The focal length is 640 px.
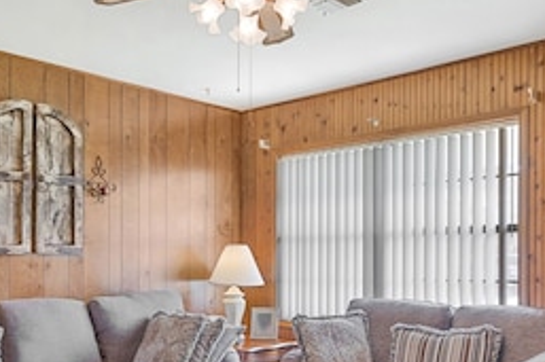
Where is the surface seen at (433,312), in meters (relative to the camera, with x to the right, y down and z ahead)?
(1.00, 0.83, 4.04)

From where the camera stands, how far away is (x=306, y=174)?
208 inches

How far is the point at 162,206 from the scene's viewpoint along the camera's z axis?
16.2 feet

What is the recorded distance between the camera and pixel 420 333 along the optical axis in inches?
150

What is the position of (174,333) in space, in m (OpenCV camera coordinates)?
(-0.61, 0.95, 3.86)

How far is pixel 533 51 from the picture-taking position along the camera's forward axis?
409cm

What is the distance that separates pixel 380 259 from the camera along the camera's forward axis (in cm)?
475

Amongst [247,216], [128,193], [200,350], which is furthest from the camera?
[247,216]

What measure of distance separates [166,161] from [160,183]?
0.18 meters

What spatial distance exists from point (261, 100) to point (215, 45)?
1.41 metres

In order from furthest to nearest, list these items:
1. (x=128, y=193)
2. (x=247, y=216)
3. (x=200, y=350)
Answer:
(x=247, y=216) > (x=128, y=193) > (x=200, y=350)

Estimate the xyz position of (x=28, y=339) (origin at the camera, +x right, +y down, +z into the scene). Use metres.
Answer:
(-1.43, 0.93, 3.58)

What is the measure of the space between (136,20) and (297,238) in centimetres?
234

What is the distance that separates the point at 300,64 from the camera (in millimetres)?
4444

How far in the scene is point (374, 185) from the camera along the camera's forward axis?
4.88 m

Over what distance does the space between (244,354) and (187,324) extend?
67 centimetres

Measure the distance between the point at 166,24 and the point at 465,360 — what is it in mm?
2507

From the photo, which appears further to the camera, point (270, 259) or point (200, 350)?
point (270, 259)

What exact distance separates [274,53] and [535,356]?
7.73 feet

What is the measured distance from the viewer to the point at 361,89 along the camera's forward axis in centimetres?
496

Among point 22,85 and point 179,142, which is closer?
point 22,85

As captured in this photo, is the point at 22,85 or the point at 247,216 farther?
the point at 247,216

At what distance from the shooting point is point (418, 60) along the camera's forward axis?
4396mm
